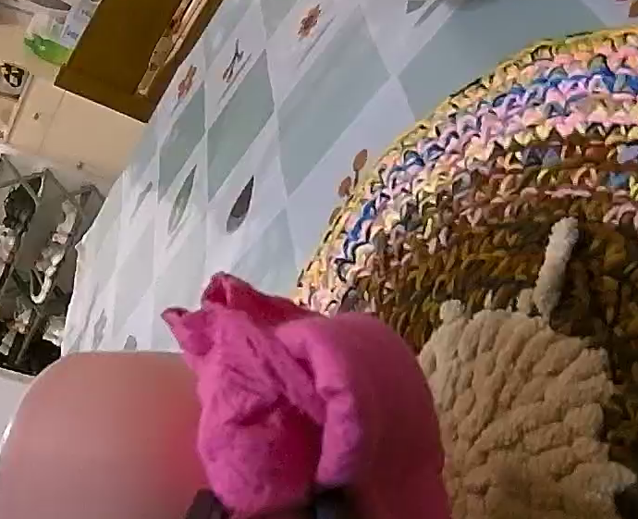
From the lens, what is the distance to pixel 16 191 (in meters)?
2.81

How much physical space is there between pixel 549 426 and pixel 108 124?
280.2 cm

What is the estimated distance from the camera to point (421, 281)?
27.9 centimetres

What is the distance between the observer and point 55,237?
9.785 ft

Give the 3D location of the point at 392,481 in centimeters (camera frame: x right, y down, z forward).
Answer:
(1.5, 4.2, 12.7)

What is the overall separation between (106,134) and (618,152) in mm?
2808

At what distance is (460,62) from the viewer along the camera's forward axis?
1.046ft

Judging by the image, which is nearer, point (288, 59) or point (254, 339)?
point (254, 339)

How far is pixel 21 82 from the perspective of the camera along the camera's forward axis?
8.473 ft

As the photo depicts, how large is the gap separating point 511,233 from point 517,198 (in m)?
0.01

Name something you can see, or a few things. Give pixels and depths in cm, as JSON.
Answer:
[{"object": "magenta cloth", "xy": [286, 407], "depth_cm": 12.8}]

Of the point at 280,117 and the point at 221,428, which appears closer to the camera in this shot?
the point at 221,428

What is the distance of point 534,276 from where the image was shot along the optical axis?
226 mm

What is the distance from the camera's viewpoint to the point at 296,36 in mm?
511

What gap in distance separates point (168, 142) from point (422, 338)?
52.1 cm

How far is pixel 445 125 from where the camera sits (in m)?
0.30

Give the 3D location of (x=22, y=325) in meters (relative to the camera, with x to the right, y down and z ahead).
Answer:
(-1.505, 0.311, 3.266)

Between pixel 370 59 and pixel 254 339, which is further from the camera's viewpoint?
pixel 370 59
